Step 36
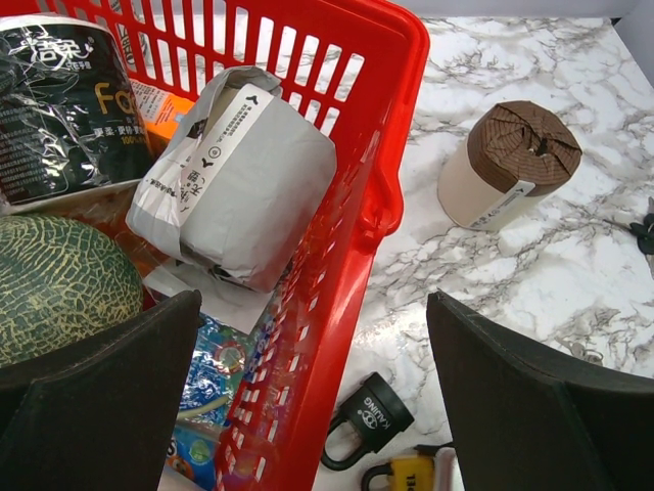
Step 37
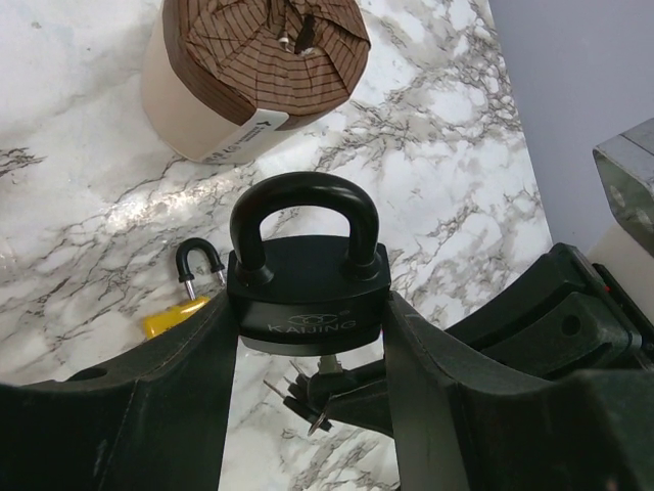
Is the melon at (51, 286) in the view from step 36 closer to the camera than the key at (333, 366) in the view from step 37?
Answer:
no
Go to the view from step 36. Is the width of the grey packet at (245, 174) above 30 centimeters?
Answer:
no
